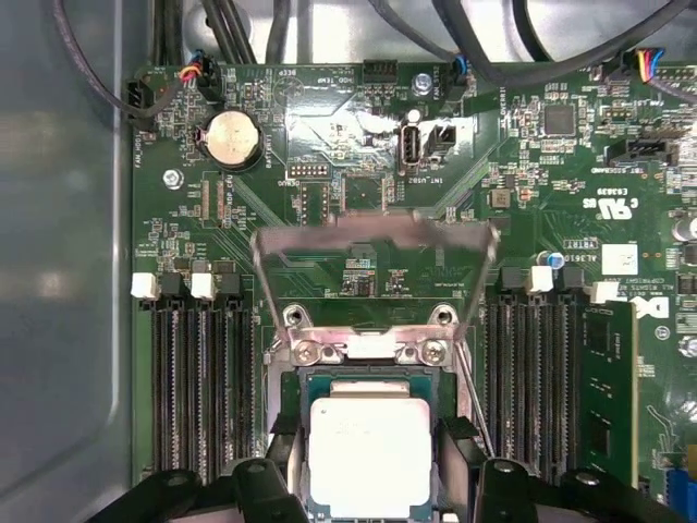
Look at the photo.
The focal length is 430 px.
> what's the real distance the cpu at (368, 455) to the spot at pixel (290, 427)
~3.1 cm
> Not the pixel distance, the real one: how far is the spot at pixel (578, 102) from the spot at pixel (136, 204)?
~17.4 cm
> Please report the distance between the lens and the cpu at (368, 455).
~14.6 cm
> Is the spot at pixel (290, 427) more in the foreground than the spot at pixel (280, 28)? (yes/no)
yes
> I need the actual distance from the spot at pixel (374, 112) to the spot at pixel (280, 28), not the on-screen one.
~5.8 cm
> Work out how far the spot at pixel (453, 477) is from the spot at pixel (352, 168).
~11.0 cm
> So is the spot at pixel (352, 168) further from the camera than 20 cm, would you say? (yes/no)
no
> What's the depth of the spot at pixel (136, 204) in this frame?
~16.5 cm
